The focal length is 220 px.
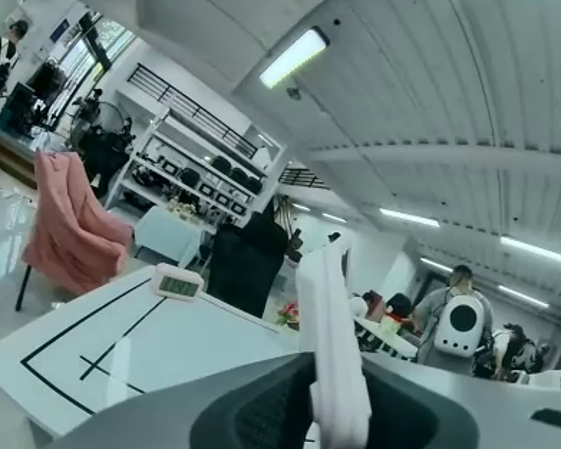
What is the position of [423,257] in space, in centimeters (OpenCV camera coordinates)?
(308.7, 66.7, 398.1)

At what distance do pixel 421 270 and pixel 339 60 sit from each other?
4186 mm

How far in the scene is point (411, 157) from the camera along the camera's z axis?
7.817 ft

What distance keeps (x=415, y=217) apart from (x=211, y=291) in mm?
3267

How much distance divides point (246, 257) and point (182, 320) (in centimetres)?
69.6

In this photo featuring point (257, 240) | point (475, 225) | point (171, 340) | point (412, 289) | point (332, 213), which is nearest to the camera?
point (171, 340)

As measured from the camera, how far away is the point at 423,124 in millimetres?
1955

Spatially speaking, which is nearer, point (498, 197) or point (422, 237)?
point (498, 197)

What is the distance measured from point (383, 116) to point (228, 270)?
2.406 m

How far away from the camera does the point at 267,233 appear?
1.252m

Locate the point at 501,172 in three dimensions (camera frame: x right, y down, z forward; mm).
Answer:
(2355, -672, 1612)

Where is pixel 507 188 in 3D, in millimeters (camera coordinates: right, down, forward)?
(2614, -535, 1707)

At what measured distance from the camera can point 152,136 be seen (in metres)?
2.917

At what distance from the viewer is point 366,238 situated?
4.554m

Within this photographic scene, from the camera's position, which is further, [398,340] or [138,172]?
[138,172]

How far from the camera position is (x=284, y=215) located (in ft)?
18.675

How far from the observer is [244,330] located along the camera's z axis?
24.04 inches

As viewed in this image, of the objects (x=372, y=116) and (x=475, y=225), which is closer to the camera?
(x=372, y=116)

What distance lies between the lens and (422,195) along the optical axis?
3.156m

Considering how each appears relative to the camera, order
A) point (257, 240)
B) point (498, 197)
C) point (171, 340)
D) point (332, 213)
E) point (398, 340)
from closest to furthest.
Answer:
point (171, 340)
point (257, 240)
point (398, 340)
point (498, 197)
point (332, 213)

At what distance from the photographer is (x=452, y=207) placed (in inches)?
111.34

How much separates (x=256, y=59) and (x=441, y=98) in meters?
2.130

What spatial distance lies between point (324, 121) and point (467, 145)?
6.474 ft
